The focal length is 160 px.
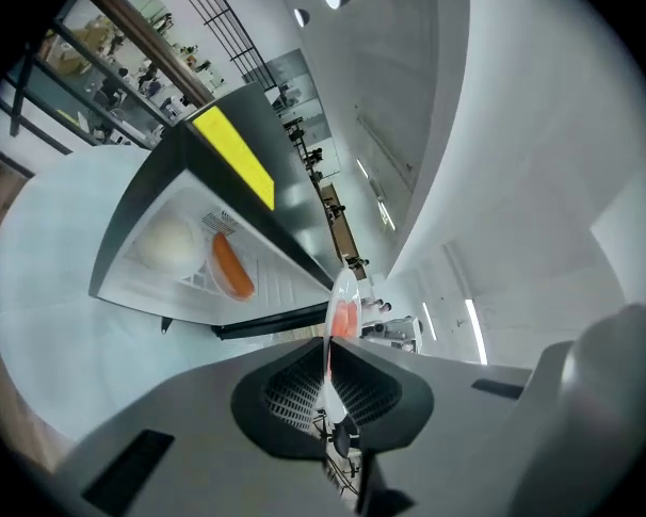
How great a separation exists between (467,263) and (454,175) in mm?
2673

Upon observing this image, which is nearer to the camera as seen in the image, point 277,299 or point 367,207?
point 277,299

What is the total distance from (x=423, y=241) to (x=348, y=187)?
3.663 metres

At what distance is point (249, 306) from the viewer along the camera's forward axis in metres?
0.453

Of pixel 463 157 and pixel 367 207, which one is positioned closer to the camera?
pixel 463 157

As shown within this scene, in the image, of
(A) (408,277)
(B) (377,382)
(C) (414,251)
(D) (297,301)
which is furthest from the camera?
(A) (408,277)

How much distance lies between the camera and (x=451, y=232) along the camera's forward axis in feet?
8.471

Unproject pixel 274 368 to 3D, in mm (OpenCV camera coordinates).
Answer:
(-23, 52, 66)

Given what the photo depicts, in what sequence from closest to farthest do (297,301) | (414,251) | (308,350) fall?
(308,350) → (297,301) → (414,251)

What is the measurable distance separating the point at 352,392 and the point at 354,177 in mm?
6214

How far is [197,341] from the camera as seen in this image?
1.238 ft

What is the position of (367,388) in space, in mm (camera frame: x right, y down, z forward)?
(23, 68, 69)

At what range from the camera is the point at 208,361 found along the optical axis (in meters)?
0.380

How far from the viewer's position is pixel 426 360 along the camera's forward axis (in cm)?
6.1

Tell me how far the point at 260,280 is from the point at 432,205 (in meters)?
1.832

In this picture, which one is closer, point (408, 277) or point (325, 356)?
point (325, 356)

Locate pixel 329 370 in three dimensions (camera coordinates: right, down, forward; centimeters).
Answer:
(0.5, 8.0, 10.1)

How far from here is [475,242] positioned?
2333 millimetres

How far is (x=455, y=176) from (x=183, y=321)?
196.4 cm

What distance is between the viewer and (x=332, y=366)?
100 millimetres

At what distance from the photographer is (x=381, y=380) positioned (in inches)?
2.41

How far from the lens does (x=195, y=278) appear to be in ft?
0.821

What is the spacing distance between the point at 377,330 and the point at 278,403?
0.293 m
